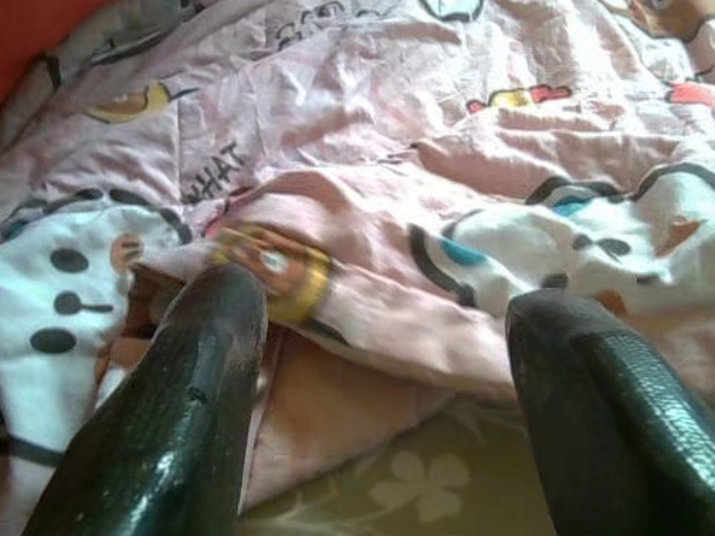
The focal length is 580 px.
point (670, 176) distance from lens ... 39.2 centimeters.
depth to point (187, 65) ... 52.0 centimeters.
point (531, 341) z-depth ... 9.0 centimeters.
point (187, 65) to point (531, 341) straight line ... 50.7 centimeters.
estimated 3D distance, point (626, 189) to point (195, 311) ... 41.7 centimeters.
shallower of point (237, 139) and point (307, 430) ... Point (307, 430).
